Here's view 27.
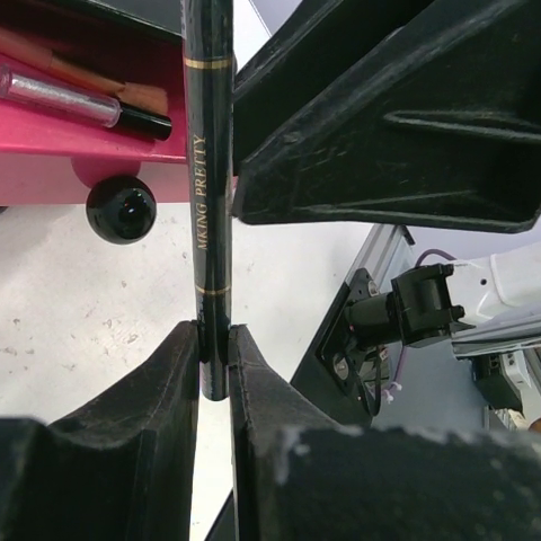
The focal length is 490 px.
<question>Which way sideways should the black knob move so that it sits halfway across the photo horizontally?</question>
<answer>right</answer>
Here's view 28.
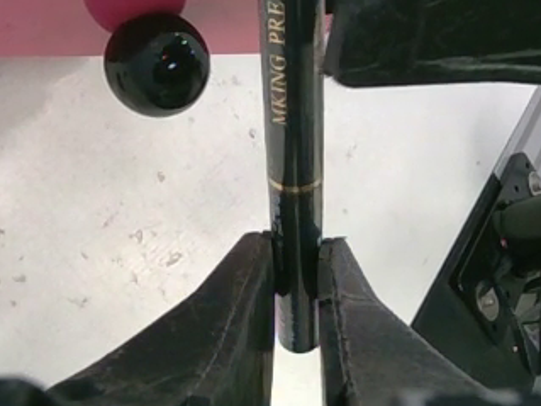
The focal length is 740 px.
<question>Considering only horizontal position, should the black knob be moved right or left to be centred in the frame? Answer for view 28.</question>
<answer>right</answer>
